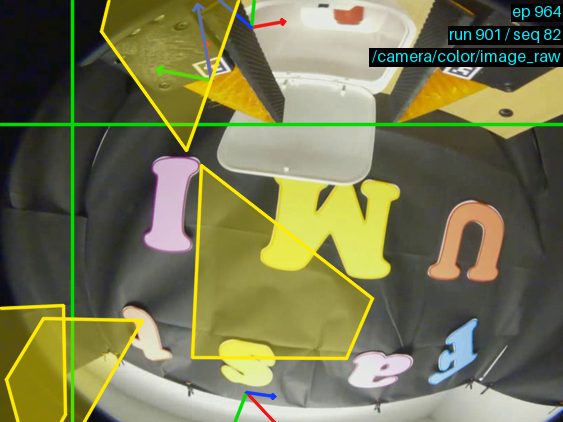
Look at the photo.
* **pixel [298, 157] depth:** 10 inches
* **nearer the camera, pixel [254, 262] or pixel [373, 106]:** pixel [373, 106]
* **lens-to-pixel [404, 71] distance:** 4 inches
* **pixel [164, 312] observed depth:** 23 inches
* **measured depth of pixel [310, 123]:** 10 inches
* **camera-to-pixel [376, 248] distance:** 21 inches
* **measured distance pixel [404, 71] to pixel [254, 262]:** 22 inches
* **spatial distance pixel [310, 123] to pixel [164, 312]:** 29 inches
